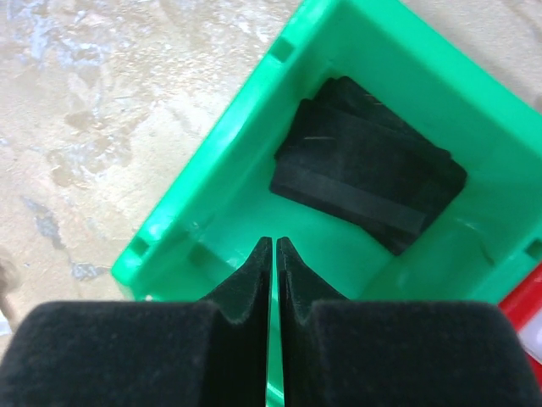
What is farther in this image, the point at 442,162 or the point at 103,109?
the point at 103,109

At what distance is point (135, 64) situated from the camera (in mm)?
197

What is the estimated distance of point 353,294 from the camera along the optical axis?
0.202 metres

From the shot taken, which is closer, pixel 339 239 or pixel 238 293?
pixel 238 293

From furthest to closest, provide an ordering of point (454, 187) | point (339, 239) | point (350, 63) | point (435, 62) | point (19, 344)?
point (339, 239)
point (454, 187)
point (350, 63)
point (435, 62)
point (19, 344)

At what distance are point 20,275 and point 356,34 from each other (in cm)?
25.4

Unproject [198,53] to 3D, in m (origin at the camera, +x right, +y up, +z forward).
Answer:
(-0.046, 0.090, 0.192)

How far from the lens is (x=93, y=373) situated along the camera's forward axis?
0.100ft

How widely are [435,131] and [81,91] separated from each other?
204 mm

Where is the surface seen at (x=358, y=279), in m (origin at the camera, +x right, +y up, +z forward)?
(0.049, -0.043, 0.200)

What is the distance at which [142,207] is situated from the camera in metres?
0.209

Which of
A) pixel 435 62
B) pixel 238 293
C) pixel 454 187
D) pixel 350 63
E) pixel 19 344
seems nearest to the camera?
pixel 19 344

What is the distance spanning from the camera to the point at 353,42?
5.13 inches

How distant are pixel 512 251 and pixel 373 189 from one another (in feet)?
0.244

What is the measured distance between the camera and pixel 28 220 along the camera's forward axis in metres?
0.218

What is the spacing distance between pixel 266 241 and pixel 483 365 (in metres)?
0.109

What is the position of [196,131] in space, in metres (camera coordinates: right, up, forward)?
(-0.048, 0.046, 0.199)

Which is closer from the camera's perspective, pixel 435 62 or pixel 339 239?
pixel 435 62

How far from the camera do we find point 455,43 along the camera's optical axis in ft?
0.587

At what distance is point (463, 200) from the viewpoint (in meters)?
0.169

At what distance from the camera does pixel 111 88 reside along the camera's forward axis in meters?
0.200

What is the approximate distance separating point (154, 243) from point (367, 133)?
119mm

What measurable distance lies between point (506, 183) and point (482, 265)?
4.4 cm
